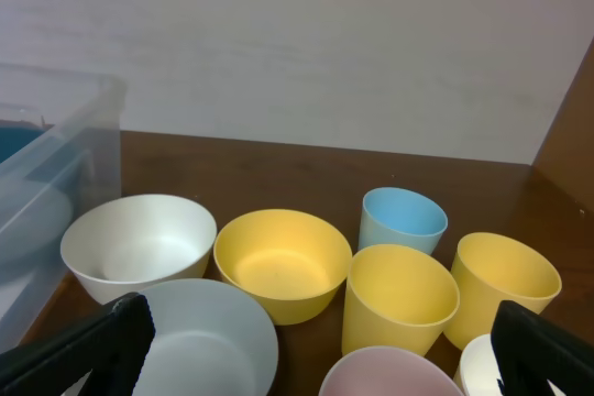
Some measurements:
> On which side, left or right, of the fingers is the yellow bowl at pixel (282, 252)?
Left, judging by the image.
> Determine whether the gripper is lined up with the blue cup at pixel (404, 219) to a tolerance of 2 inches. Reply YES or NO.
NO
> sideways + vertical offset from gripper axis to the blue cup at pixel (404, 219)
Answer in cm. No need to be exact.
The sideways and vertical offset from the gripper's axis to the blue cup at pixel (404, 219) is 8 centimeters to the right and 10 centimeters down.
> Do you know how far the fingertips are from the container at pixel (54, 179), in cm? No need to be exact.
The fingertips are 26 centimeters from the container at pixel (54, 179).
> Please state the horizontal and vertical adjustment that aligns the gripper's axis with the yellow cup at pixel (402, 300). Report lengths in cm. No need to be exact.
Aligning the claw with the yellow cup at pixel (402, 300) in the gripper's frame takes 7 centimeters to the right and 12 centimeters down.
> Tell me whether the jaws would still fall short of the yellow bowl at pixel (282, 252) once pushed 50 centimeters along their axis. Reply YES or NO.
NO
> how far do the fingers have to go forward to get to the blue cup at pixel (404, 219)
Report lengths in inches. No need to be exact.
9 inches or so.
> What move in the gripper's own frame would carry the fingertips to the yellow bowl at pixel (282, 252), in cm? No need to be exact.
In the end effector's own frame, reaching the yellow bowl at pixel (282, 252) takes a move of 4 centimeters to the left, 13 centimeters down and 24 centimeters forward.
